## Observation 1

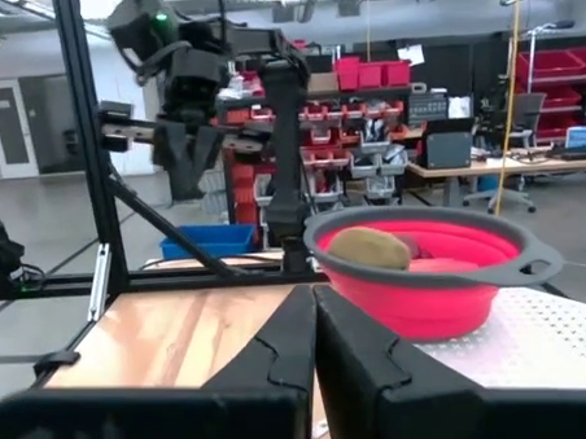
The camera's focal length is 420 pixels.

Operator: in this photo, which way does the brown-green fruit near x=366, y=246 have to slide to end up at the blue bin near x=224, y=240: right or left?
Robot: Left
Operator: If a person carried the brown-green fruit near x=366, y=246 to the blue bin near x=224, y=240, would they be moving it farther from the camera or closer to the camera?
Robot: Farther
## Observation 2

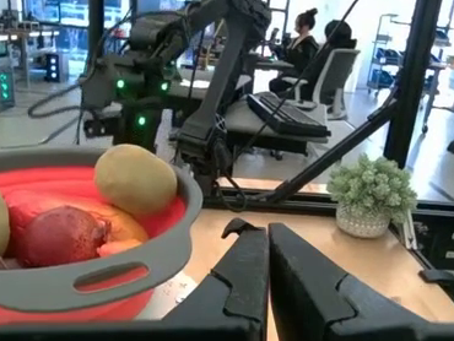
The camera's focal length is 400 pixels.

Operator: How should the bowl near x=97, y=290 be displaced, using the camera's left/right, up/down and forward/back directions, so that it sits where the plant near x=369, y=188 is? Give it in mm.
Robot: Right: 293 millimeters / up: 21 millimeters / forward: 474 millimeters
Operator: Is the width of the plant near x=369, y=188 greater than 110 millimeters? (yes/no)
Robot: Yes
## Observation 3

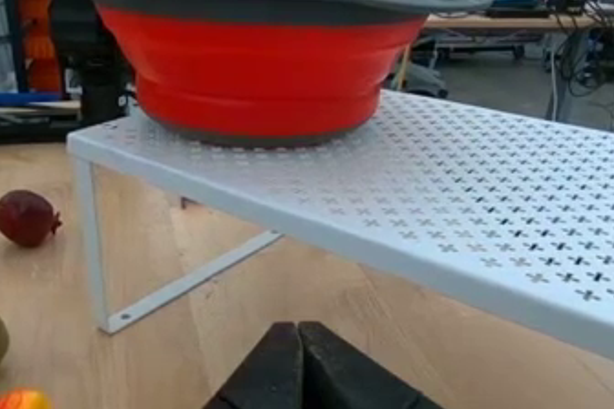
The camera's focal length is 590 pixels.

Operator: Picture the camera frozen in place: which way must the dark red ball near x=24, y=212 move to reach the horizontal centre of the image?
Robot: Right
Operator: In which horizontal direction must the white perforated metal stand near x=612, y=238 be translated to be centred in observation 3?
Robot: Left
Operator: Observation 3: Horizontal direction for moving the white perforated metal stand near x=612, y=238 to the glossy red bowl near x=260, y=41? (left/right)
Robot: Left
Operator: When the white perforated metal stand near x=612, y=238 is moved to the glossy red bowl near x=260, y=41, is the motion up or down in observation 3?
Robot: Up
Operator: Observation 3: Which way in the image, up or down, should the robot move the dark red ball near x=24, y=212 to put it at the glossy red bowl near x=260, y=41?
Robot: Up
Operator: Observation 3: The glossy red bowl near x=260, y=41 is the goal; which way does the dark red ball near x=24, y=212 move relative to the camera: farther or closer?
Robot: Closer
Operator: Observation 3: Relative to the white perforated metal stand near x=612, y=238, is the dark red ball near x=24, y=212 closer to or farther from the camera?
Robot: Farther
